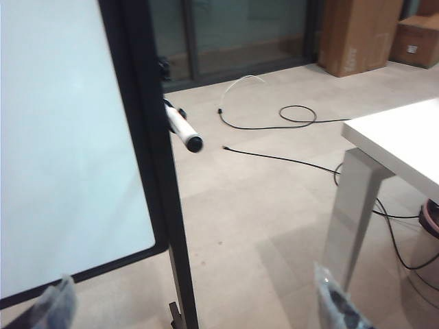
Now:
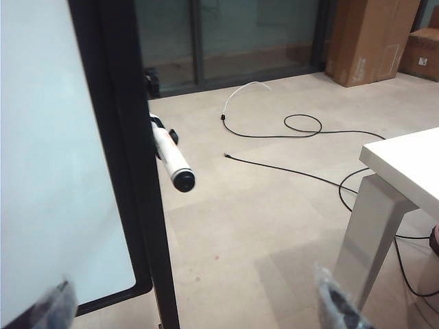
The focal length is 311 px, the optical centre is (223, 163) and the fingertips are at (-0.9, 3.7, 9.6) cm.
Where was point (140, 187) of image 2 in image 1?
[158, 155]
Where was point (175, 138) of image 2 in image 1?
[184, 115]
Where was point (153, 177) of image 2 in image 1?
[168, 147]
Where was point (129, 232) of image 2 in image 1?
[150, 196]
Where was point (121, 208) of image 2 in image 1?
[143, 174]
